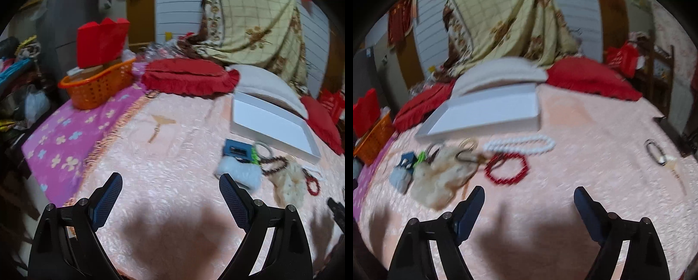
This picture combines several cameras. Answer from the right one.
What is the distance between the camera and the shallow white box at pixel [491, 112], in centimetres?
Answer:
30.6 cm
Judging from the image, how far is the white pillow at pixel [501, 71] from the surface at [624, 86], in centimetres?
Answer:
42.7 cm
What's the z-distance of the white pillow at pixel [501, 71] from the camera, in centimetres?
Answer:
38.9 cm
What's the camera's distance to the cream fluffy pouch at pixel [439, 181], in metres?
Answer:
0.153 m
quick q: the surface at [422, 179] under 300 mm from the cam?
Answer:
yep
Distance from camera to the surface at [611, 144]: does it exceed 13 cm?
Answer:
yep
